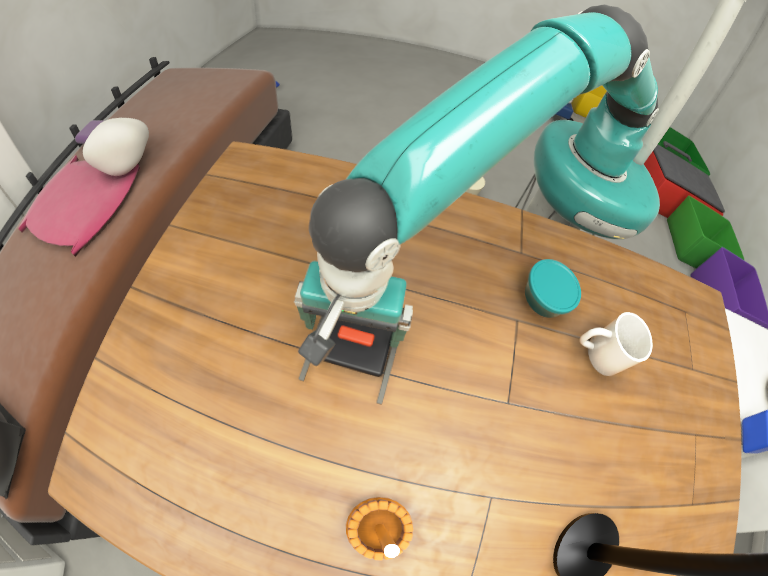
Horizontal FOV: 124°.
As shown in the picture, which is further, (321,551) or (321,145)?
(321,145)

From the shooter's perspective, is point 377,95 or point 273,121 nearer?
point 273,121

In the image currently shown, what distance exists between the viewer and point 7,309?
70.3cm

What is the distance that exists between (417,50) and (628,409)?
3185 millimetres

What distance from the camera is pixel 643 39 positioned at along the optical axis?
0.868 feet

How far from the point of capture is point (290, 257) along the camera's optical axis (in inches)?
22.34

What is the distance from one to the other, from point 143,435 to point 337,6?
138.47 inches

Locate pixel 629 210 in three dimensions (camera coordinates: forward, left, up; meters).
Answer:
(0.660, -0.556, 0.176)

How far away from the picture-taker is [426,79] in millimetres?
2375

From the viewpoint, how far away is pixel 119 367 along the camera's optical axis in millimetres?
442

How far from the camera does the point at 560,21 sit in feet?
0.79

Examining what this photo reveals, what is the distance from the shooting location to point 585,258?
2.075ft

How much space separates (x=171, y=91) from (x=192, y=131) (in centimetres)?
45.0

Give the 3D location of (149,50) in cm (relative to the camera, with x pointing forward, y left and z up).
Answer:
(171.3, 164.4, 166.5)

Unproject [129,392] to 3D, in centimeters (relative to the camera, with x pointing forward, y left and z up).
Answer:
(42.6, 38.5, -15.8)

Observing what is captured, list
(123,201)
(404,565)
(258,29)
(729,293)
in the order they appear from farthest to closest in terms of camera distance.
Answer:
(258,29)
(729,293)
(123,201)
(404,565)

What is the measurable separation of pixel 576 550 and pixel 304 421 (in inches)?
17.18

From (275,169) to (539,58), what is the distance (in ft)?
1.81

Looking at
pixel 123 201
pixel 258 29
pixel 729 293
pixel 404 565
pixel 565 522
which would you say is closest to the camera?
pixel 404 565

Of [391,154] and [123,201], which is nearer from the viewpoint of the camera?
[391,154]

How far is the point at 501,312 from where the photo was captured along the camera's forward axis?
55.4 cm

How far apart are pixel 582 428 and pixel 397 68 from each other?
2771 millimetres

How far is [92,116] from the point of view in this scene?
1503 mm
